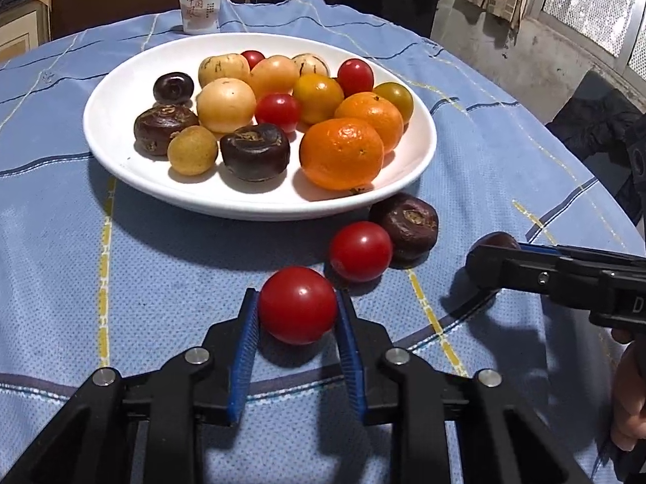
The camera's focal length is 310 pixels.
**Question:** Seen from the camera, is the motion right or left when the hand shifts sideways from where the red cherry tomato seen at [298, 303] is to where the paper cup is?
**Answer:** left

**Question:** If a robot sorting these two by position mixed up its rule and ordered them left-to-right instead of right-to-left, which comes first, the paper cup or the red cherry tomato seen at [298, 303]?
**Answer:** the paper cup

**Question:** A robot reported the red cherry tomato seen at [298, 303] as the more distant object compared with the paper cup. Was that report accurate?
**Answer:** no

